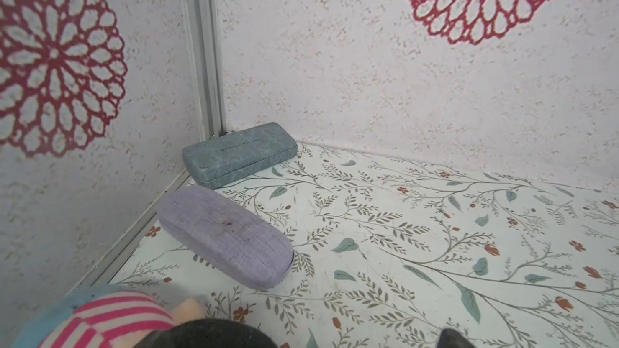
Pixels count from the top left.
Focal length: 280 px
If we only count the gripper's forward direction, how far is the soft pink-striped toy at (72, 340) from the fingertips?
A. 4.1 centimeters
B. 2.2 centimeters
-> A.
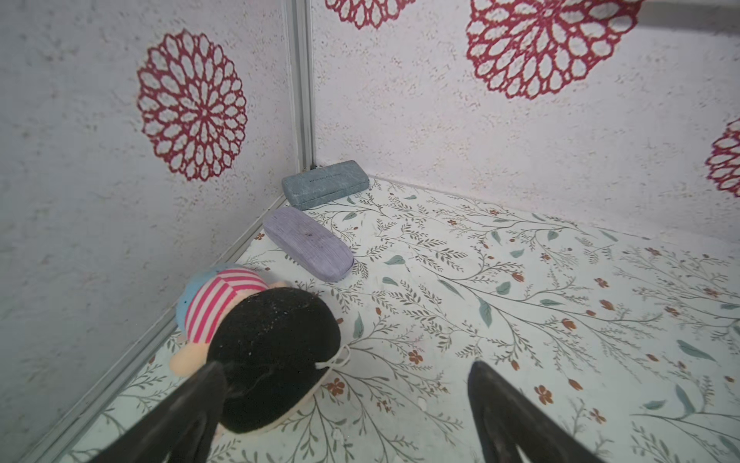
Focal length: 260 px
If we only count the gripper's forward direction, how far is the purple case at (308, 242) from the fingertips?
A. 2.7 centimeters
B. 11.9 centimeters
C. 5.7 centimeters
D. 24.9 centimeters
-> D.
